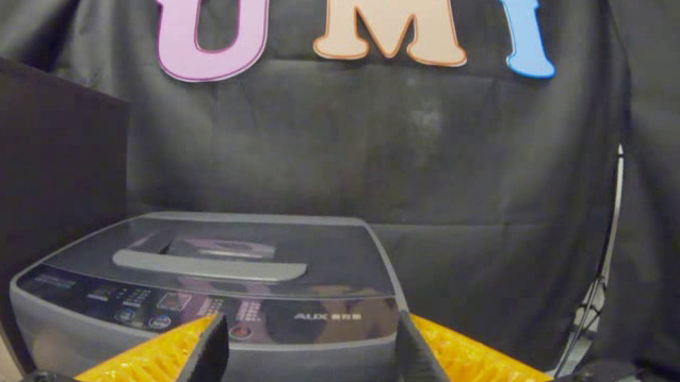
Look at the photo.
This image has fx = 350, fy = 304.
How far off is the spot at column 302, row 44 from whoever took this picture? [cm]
62.7cm
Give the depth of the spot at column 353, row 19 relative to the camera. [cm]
62.9cm
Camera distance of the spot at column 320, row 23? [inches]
24.6in
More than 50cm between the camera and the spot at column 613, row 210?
yes
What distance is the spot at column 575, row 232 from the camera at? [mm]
733mm
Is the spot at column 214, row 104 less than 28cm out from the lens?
no
